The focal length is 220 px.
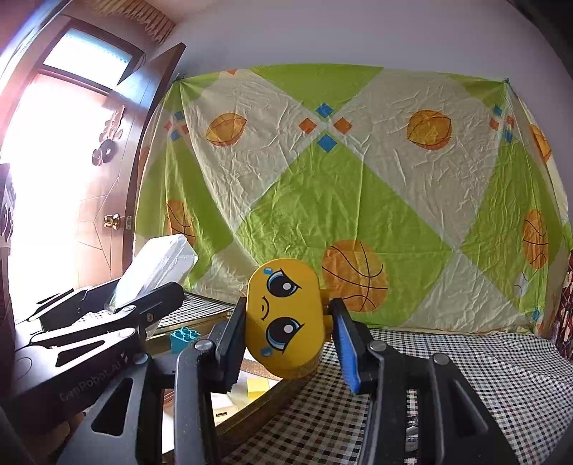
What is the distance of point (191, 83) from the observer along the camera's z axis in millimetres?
622

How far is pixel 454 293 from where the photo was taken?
394 mm

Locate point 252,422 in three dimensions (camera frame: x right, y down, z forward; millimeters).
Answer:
(-35, 169, 159)

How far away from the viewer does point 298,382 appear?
23.9cm

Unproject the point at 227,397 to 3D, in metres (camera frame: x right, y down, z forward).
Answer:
(-0.066, 0.162, 0.189)

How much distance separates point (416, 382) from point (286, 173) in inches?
20.08

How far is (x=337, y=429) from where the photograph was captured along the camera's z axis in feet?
0.57

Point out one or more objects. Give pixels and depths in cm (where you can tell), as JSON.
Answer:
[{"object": "blue brick", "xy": [184, 337], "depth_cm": 24.5}, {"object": "beaded bracelet", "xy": [412, 429]}, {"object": "checkered cloth", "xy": [465, 357]}]

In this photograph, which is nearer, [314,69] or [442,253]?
[442,253]

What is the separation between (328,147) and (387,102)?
0.710 ft

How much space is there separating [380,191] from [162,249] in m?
0.45

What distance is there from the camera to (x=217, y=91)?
584 mm

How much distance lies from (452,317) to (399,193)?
1.053 feet

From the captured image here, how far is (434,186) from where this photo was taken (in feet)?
1.35

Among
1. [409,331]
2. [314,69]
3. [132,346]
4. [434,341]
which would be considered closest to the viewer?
[132,346]

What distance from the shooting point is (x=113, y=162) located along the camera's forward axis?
28.19 inches

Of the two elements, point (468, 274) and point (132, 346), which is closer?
point (132, 346)

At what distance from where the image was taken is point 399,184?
1.434 ft
